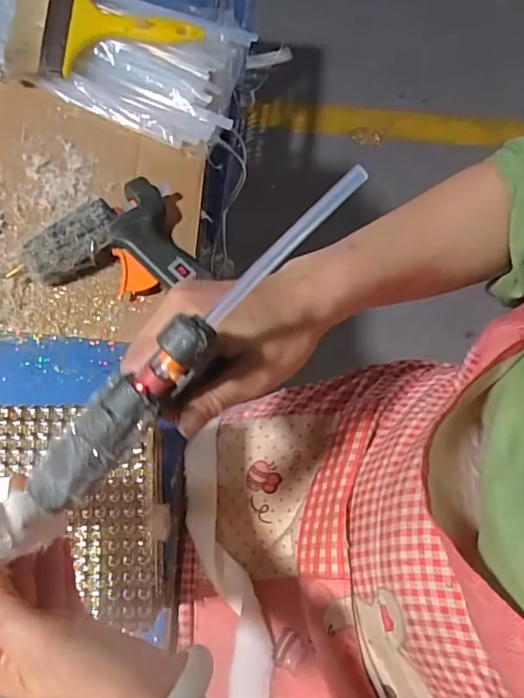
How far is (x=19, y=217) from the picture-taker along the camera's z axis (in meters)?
0.572

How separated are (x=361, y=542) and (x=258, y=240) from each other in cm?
109.9

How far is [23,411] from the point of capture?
0.365 metres

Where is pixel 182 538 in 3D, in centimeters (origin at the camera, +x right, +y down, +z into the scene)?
(-7.8, 18.4, 50.4)

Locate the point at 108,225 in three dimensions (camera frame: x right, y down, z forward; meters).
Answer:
(-0.160, -0.126, 0.550)

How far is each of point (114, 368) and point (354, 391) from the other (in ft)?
0.789

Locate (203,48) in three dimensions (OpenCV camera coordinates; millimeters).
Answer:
(-74, -352, 663)

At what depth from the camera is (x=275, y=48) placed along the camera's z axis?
1723 mm

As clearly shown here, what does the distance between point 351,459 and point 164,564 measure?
0.196 meters

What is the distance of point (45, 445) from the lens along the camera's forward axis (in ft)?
1.178

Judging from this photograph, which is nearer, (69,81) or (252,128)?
(69,81)

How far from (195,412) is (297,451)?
9.94 inches

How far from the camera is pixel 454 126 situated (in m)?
1.626

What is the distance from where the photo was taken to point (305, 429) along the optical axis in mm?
508

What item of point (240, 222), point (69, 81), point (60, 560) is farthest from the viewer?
point (240, 222)

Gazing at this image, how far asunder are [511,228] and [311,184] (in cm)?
117.3

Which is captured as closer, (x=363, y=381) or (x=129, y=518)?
(x=129, y=518)

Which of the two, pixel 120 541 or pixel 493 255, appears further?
pixel 493 255

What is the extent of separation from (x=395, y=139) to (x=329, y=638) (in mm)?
1495

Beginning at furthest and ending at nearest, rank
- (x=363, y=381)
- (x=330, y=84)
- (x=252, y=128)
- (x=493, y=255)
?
(x=330, y=84) > (x=252, y=128) > (x=363, y=381) > (x=493, y=255)

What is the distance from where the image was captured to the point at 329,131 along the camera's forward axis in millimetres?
1655

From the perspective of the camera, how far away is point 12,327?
1.745 feet

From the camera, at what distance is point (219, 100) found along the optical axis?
658 millimetres
